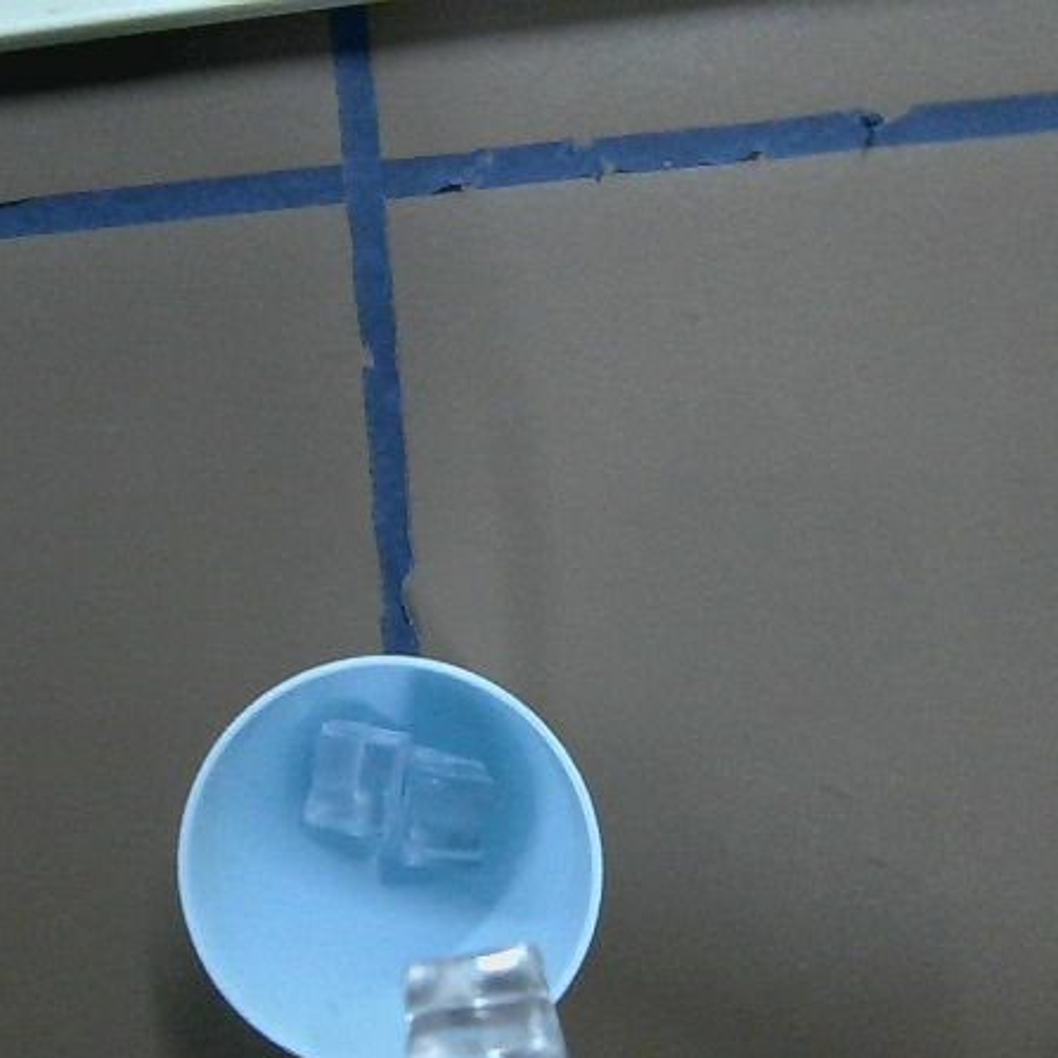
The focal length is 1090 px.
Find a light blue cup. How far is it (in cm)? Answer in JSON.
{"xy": [259, 936], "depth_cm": 22.1}
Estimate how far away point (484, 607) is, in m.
0.278
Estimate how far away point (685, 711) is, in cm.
27.6
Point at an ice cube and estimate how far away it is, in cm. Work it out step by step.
Pixel: (484, 1042)
Opposite edges: (405, 1040), (564, 1040)
Apparent size = 564 - 405 = 159 px
Real size ≈ 2.2 cm
Distance from the camera = focal length * real size / apparent size = 1090 * 2.2 / 159 = 15.1 cm
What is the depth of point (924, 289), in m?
0.270
